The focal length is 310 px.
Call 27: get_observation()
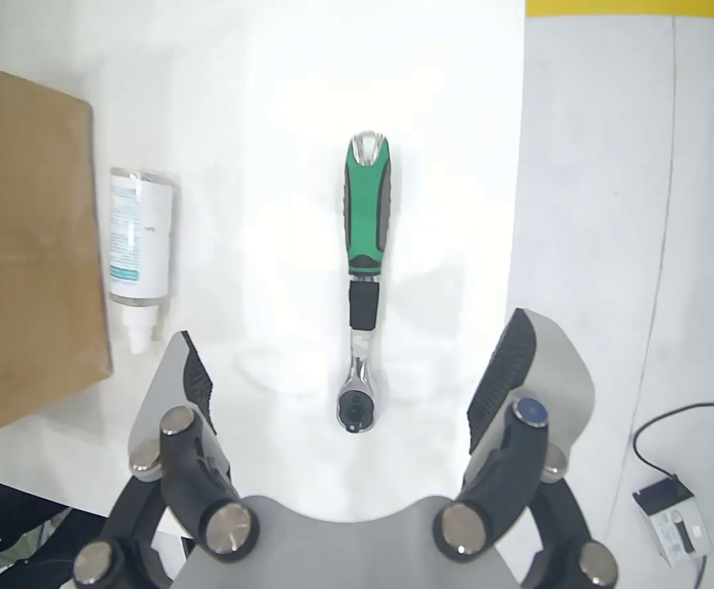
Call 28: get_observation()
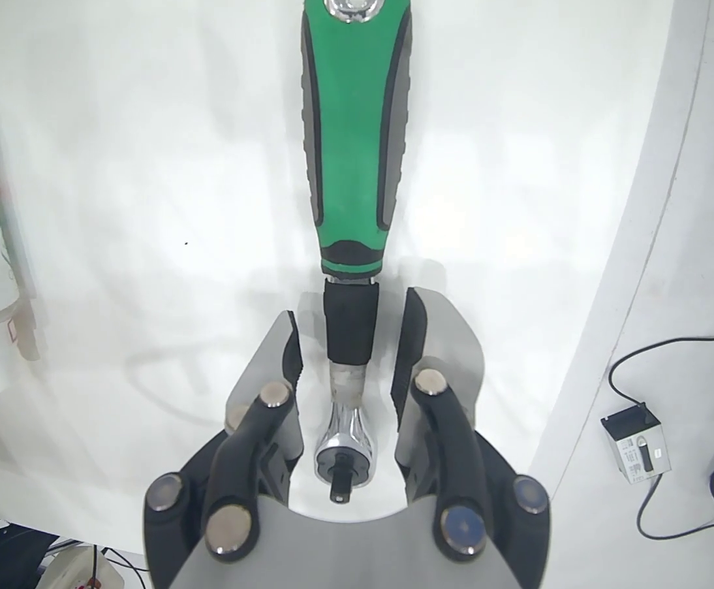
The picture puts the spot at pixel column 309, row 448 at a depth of 18 cm.
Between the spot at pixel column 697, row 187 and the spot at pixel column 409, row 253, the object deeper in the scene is the spot at pixel column 697, row 187.
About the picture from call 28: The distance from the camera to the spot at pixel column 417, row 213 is 12 cm.
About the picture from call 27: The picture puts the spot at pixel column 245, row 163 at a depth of 23 cm.
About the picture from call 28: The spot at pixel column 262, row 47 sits 10 cm from the camera.
